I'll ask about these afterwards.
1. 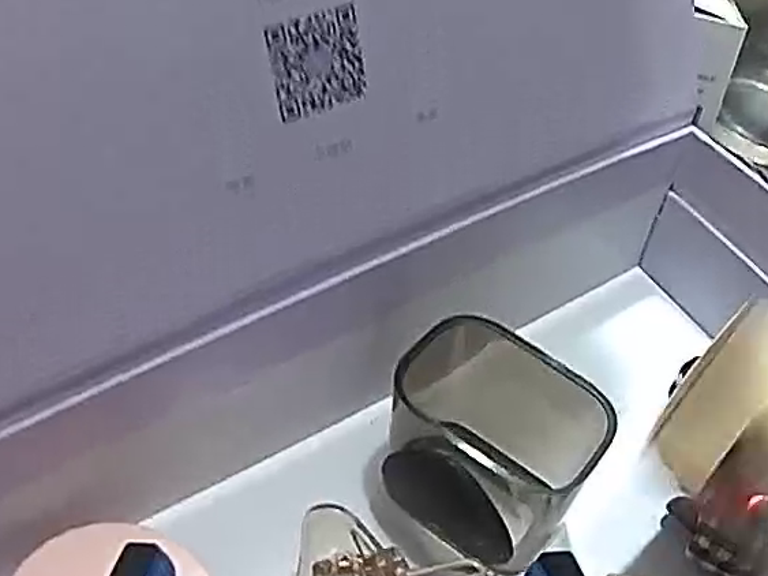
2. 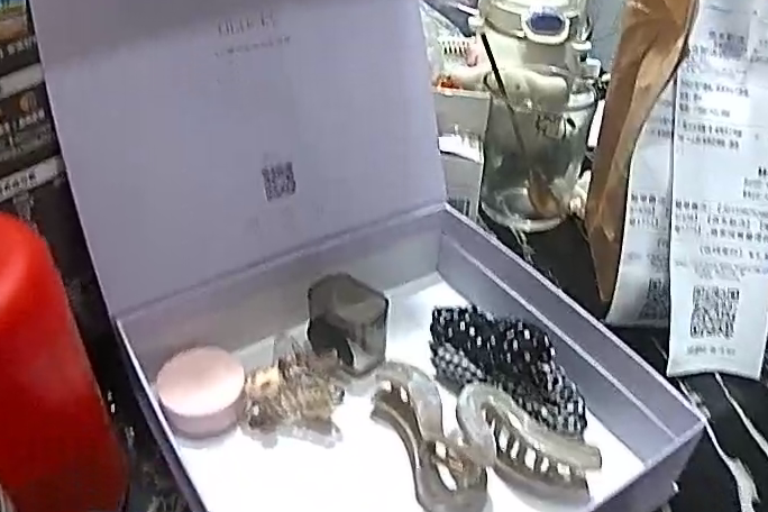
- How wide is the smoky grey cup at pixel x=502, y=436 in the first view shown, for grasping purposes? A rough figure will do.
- 43 millimetres
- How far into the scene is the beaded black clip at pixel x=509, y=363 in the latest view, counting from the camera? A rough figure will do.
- 362 millimetres
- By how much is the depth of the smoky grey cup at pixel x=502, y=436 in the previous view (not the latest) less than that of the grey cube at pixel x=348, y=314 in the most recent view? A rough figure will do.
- 212 millimetres
